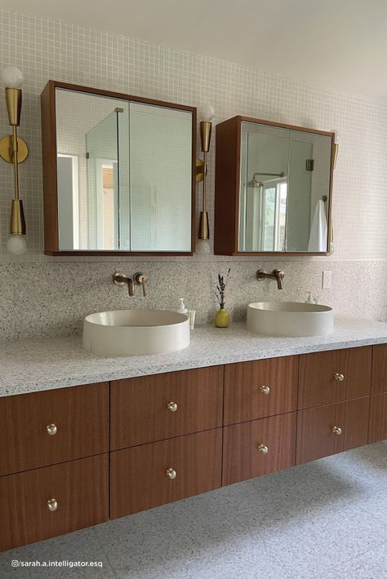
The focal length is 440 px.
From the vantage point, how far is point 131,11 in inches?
71.4

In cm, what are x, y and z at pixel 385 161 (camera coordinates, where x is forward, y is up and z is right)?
(290, 84, 127)

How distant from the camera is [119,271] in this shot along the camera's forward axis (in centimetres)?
210

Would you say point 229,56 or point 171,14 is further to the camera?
point 229,56

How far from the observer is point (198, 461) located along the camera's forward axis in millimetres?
1699

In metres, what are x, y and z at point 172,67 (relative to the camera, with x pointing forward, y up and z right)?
(2.15, 1.09, -0.10)

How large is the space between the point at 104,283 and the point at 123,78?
3.13ft

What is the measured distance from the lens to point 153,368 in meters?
1.54

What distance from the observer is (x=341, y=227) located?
2.75 m

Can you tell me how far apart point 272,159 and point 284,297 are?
2.59 ft

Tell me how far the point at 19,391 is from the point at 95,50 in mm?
1518

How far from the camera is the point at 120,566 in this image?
1.67m

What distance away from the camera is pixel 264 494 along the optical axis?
2195mm

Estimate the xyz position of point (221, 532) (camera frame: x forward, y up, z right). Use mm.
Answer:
(1896, -1046, 121)

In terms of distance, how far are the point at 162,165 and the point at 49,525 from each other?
4.98 ft

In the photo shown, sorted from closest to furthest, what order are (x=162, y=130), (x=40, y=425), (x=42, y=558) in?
1. (x=40, y=425)
2. (x=42, y=558)
3. (x=162, y=130)

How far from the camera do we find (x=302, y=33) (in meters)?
1.97

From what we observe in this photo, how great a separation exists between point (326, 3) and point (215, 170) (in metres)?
0.86

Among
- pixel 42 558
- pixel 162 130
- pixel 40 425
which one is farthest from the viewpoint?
pixel 162 130

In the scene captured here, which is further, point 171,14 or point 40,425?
point 171,14

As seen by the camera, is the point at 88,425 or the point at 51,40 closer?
the point at 88,425

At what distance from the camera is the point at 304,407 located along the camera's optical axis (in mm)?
1938

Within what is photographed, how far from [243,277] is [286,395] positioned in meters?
0.77
